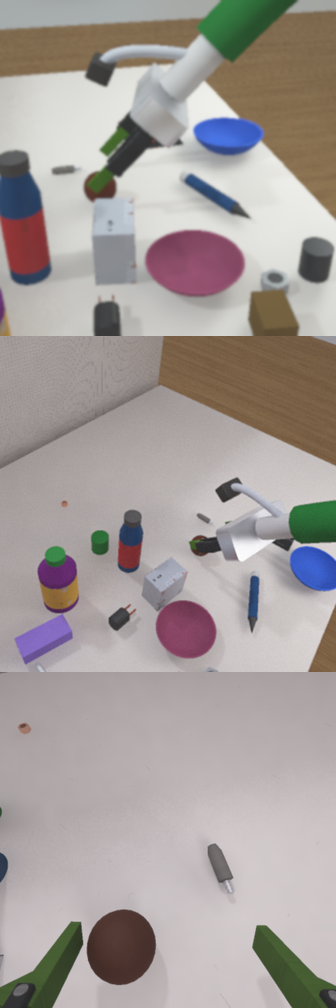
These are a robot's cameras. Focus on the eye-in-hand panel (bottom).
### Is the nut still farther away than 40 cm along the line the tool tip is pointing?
No

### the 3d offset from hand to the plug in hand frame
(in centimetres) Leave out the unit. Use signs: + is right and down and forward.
(4.4, -2.6, 4.6)

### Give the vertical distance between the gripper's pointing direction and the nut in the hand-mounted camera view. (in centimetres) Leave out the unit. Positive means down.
-16.8

